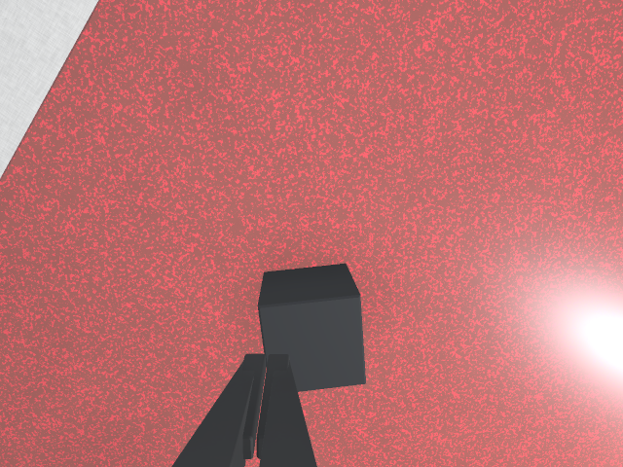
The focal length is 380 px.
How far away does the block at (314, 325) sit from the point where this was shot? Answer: 0.205m
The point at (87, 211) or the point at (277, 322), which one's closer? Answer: the point at (277, 322)
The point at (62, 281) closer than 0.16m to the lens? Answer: no
